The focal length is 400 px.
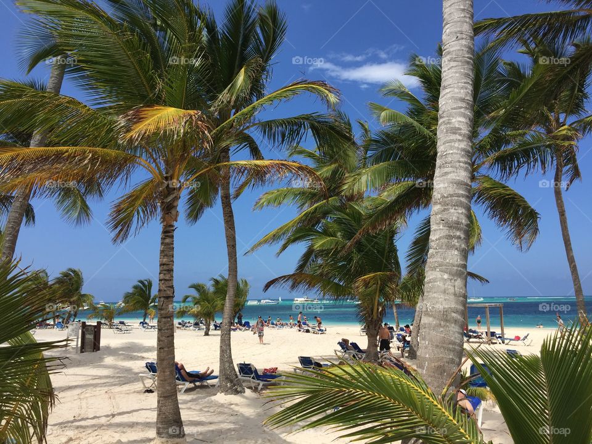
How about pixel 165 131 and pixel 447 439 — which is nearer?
pixel 447 439

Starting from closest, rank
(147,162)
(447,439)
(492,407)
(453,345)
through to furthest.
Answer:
(447,439), (453,345), (147,162), (492,407)

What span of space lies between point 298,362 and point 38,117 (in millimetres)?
11645

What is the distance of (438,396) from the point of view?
8.97 ft

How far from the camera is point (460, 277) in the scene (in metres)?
3.07

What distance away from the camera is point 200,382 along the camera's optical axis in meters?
9.96

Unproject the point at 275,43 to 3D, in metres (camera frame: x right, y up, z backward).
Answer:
(-0.49, 4.36, -9.70)

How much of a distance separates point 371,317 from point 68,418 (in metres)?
8.13

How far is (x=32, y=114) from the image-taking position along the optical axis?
559cm

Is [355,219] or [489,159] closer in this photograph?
[489,159]

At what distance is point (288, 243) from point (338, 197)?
2.52 m

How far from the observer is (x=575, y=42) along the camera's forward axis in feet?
34.1

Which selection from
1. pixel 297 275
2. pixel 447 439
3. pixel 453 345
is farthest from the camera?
pixel 297 275

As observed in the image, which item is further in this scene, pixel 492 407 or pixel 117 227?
pixel 492 407

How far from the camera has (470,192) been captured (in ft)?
10.9

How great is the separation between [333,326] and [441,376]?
47461mm

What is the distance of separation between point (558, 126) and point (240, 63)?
10978mm

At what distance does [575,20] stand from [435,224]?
8.06m

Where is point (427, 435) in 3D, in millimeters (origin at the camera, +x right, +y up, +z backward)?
(690, -1122, -2094)

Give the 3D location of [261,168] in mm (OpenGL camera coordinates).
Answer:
(-569, 897, -6609)

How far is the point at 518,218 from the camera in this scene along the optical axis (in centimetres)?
1019

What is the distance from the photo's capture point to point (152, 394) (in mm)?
9648

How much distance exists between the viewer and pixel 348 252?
458 inches
